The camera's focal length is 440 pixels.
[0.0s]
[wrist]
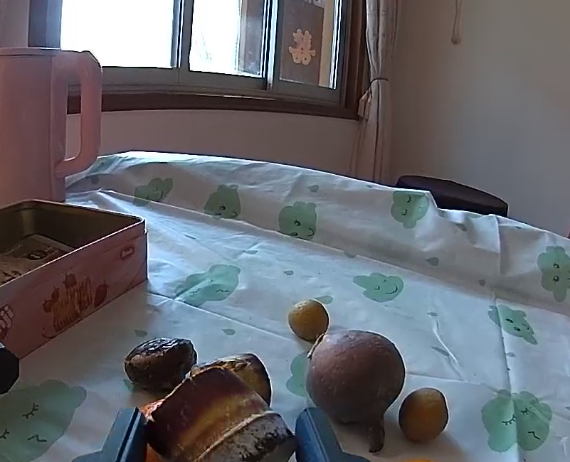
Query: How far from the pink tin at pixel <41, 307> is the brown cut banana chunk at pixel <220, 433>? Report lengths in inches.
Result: 7 inches
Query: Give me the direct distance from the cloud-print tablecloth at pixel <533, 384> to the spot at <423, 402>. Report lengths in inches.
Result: 5 inches
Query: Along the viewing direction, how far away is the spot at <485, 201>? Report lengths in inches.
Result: 78 inches
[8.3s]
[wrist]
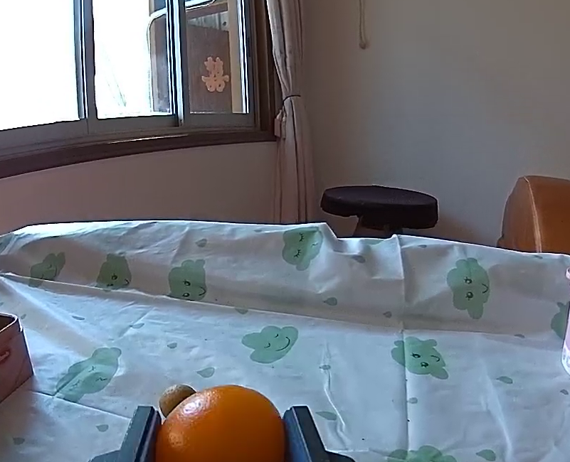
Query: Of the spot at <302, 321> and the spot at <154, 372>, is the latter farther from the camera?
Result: nope
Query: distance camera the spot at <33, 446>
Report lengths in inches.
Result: 8 inches
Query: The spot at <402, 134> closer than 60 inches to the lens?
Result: nope
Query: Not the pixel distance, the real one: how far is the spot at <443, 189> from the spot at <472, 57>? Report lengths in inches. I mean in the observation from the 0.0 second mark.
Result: 35 inches
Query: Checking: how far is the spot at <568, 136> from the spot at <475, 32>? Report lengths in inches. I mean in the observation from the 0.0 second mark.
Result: 31 inches
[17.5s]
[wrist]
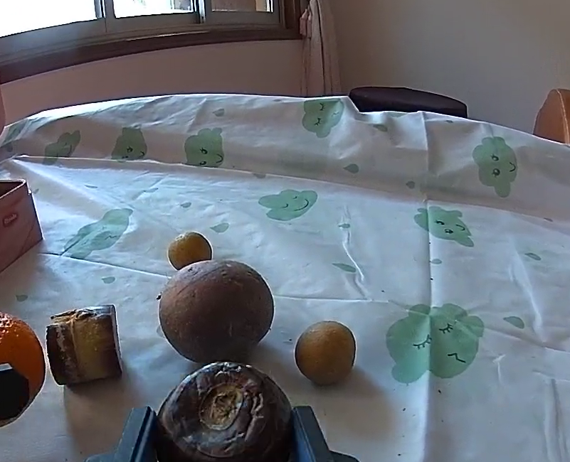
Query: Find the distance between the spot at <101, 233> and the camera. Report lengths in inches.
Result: 12 inches
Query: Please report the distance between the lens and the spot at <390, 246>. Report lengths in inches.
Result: 11 inches
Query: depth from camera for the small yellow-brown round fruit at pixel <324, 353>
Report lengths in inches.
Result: 7 inches
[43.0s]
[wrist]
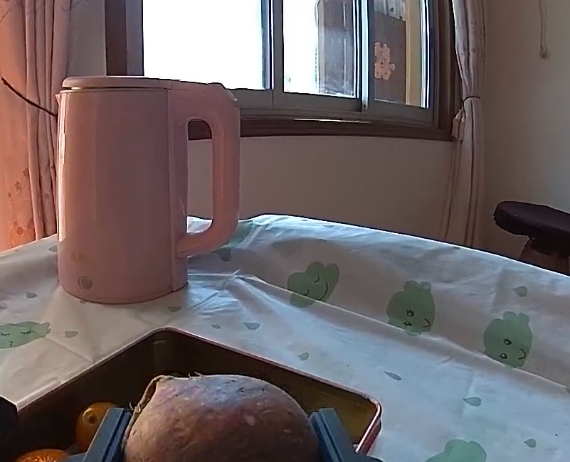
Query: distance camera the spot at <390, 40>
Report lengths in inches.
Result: 77 inches
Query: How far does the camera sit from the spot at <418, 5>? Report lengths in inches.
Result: 81 inches
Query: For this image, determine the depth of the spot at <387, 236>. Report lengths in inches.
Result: 17 inches
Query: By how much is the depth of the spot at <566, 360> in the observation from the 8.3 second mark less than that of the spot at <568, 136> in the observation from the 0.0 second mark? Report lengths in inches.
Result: 66 inches
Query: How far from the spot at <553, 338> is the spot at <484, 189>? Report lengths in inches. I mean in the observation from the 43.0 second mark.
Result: 84 inches
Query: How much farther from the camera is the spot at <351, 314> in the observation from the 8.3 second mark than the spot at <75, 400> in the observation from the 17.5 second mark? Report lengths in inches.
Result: 9 inches
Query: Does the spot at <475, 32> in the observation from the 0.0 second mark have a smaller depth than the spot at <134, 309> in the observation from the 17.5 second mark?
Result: nope
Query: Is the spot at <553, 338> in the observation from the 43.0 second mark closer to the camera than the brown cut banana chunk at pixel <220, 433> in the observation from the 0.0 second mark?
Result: nope
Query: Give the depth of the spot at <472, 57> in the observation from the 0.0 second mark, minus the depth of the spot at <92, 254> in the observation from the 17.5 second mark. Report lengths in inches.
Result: 78 inches
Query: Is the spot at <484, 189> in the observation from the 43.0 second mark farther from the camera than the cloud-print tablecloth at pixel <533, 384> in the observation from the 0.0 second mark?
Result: yep
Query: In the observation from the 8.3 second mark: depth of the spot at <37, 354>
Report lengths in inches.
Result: 12 inches
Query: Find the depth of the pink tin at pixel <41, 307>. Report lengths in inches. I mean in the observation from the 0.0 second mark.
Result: 9 inches
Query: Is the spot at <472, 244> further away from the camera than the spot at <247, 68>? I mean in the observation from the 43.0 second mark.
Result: yep
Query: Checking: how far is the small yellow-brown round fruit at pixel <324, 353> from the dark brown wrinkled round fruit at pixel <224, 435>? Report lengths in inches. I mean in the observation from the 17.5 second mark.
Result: 3 inches
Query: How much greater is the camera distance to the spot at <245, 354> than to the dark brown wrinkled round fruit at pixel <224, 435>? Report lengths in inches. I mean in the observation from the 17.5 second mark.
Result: 3 inches
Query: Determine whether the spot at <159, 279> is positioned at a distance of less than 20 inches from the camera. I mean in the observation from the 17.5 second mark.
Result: yep
